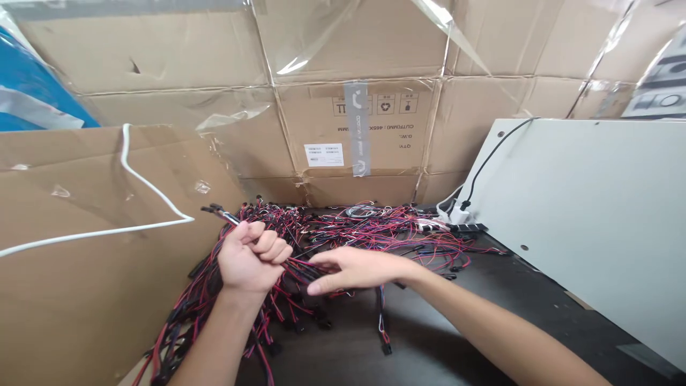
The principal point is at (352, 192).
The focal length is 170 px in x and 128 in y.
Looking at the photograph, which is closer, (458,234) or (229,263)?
(229,263)

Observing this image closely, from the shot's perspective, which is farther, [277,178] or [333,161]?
[277,178]

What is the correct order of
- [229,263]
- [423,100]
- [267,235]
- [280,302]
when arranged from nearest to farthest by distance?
[229,263], [267,235], [280,302], [423,100]

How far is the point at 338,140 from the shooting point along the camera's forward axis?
17.06 inches

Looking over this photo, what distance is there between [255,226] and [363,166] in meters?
0.334

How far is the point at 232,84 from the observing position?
1.187 ft

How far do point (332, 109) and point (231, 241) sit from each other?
39.2 cm

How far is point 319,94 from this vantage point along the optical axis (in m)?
0.368

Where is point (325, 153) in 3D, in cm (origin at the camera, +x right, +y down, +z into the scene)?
(-7.4, -14.0, 45.4)

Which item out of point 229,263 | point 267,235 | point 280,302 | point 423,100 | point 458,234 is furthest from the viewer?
point 458,234

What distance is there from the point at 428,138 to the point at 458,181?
216 mm

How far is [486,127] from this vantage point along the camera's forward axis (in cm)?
43.2

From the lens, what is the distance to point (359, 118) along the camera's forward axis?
1.297 ft

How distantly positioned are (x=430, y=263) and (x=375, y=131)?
0.424 metres

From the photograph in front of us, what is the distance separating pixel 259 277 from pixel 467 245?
1.479ft

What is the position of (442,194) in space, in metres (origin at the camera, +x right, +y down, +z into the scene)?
(0.293, 0.011, 0.552)

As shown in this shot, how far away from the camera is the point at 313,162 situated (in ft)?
1.542

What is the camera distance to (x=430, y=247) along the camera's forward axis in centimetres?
41.7

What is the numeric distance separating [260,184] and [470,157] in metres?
0.651

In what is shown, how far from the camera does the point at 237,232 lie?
215 millimetres

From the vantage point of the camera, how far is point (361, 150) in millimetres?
447

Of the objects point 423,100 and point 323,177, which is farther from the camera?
point 323,177

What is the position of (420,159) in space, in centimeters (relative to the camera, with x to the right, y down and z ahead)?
(18.5, -11.9, 45.7)
